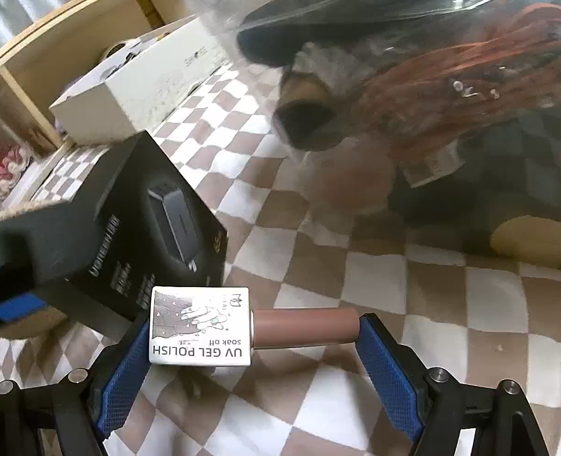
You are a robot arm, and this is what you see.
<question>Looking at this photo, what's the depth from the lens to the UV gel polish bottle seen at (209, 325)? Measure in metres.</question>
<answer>0.087 m</answer>
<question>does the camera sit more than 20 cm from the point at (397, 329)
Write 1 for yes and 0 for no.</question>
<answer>0</answer>
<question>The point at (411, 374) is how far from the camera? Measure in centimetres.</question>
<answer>6.6 cm</answer>
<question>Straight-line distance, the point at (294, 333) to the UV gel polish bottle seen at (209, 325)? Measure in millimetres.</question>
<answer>31 mm</answer>
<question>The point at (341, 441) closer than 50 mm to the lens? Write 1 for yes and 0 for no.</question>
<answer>0</answer>
